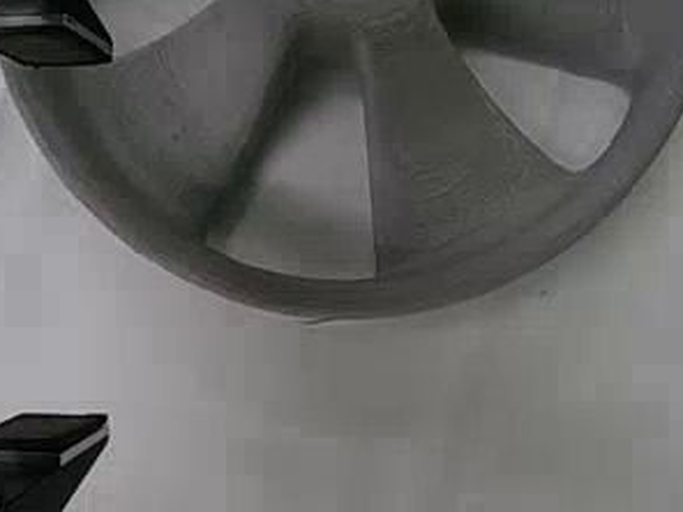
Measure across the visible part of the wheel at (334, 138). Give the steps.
Physical size ~ 24.3 cm
Edge pixels: (38, 138), (665, 138)
Size in the image = 665 - 38 = 627 px
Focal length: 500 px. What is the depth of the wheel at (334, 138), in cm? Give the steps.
Depth = focal length * physical size / size in the image = 500 * 24.3 / 627 = 19.4 cm
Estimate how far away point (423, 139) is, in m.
0.211
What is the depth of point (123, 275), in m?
0.237
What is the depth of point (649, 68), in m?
0.205
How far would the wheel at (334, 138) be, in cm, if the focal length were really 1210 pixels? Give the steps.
Depth = focal length * physical size / size in the image = 1210 * 24.3 / 627 = 46.9 cm
